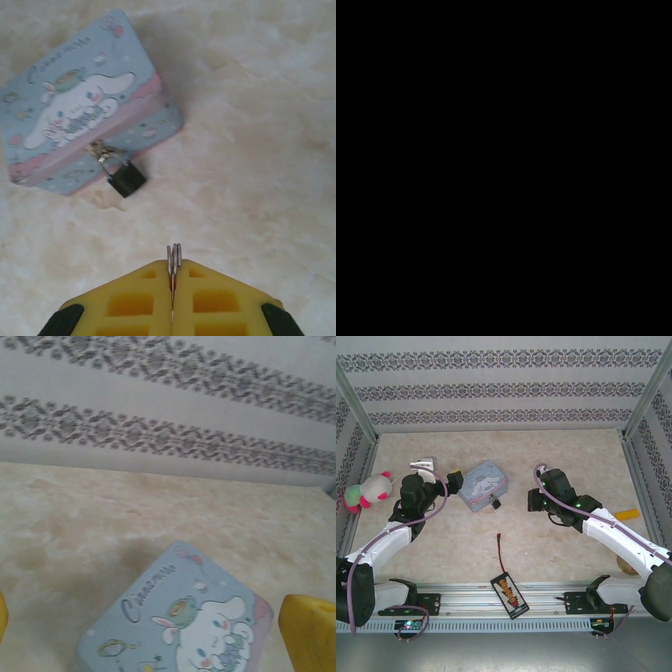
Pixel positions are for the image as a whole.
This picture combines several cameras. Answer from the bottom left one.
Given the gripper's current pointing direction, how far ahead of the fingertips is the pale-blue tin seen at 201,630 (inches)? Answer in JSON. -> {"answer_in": 4.0}
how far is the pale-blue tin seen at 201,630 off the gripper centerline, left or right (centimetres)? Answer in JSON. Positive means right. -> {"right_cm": 5.2}
